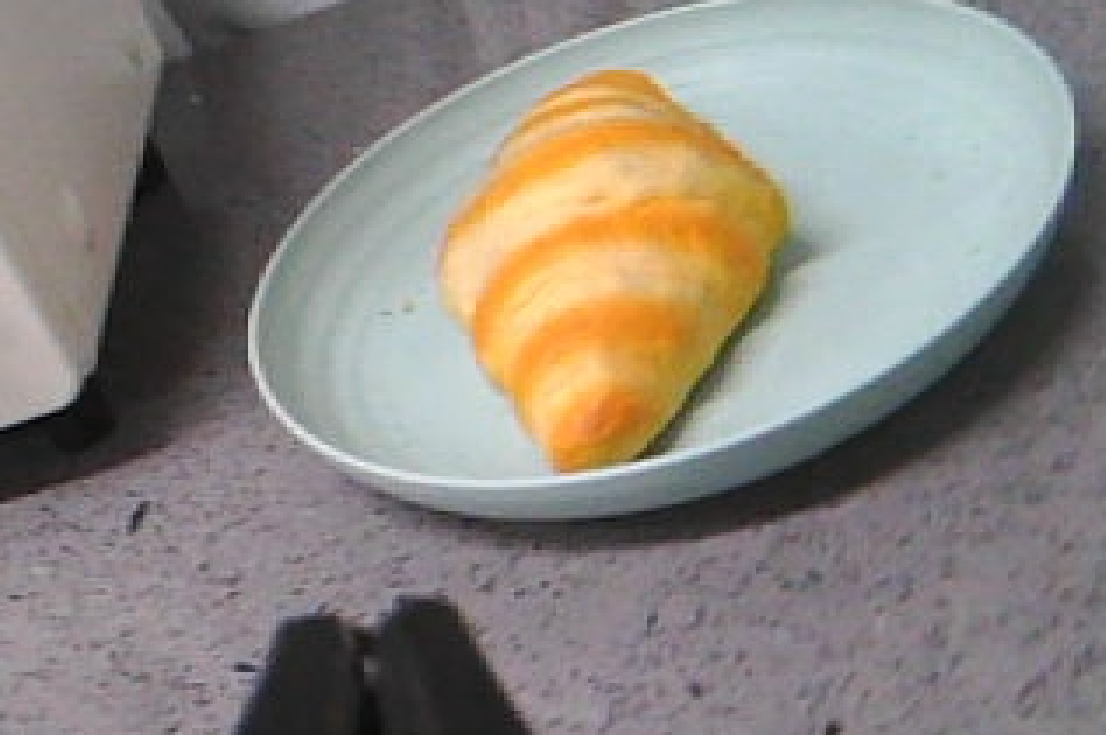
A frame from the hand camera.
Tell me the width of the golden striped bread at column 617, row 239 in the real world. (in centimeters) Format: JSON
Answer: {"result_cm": 6.8}
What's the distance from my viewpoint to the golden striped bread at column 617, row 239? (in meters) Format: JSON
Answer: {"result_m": 0.372}
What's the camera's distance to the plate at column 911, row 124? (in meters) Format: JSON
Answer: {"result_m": 0.428}
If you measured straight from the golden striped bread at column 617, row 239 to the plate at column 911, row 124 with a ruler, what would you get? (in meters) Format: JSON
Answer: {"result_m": 0.103}
